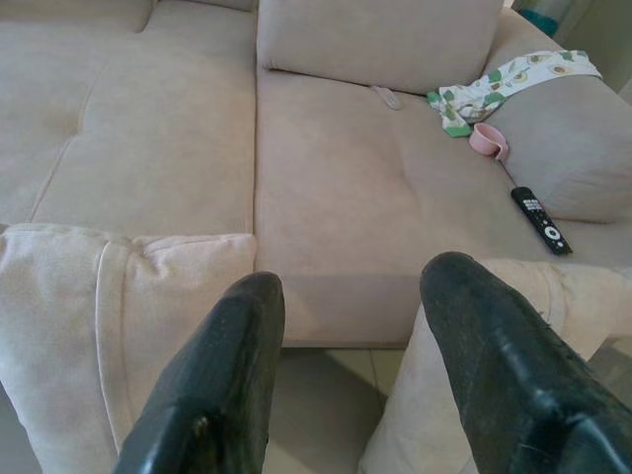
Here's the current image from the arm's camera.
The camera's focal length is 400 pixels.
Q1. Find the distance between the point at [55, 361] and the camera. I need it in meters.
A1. 0.355 meters

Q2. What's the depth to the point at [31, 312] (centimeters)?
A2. 33.7 centimeters

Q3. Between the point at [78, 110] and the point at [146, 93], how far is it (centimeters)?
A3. 12.9 centimeters

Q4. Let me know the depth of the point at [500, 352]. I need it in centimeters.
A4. 6.5 centimeters

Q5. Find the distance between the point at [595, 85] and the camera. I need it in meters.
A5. 0.882 meters

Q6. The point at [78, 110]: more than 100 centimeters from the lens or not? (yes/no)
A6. No

